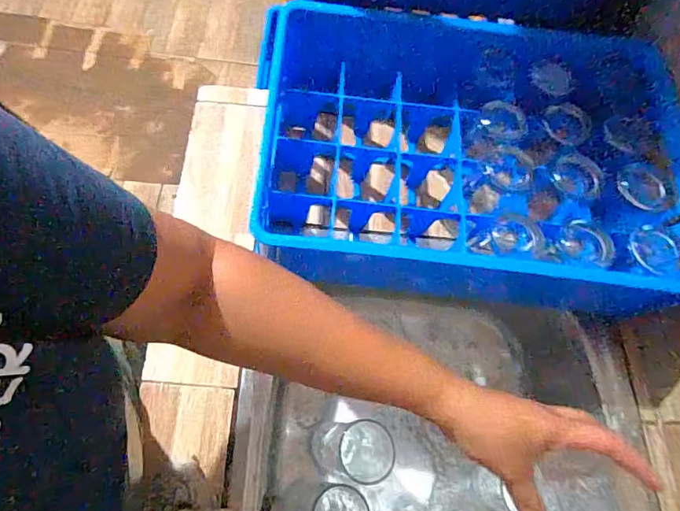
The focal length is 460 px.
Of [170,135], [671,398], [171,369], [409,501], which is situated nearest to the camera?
[171,369]

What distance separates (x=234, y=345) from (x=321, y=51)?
0.420 m

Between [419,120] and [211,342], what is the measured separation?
445 millimetres

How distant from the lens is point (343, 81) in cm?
60.6

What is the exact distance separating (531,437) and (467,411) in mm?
49

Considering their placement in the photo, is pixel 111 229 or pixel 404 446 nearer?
pixel 111 229

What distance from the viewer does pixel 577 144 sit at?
1.908ft

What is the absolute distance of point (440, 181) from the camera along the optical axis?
0.676m

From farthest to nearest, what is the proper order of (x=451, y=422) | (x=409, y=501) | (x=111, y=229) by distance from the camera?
1. (x=409, y=501)
2. (x=451, y=422)
3. (x=111, y=229)

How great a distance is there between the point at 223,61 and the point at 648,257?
1.674 m

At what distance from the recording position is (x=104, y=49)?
5.658ft

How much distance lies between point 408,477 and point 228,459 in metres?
0.290

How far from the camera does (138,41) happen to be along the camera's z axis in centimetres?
175.7

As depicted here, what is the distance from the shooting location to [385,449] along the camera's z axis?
25.68 inches

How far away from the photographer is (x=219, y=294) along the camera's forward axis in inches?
13.39

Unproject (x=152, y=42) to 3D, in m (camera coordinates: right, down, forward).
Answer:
(-0.775, -0.878, 1.767)

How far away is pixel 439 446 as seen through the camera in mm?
709

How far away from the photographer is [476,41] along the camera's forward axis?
59.4 centimetres

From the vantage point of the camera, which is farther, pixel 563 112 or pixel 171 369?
pixel 563 112

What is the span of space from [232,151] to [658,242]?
20.58 inches

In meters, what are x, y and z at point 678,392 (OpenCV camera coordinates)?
(0.373, 0.150, 0.574)

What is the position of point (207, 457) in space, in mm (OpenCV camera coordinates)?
(-144, 217, 498)

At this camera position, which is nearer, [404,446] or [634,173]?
[634,173]
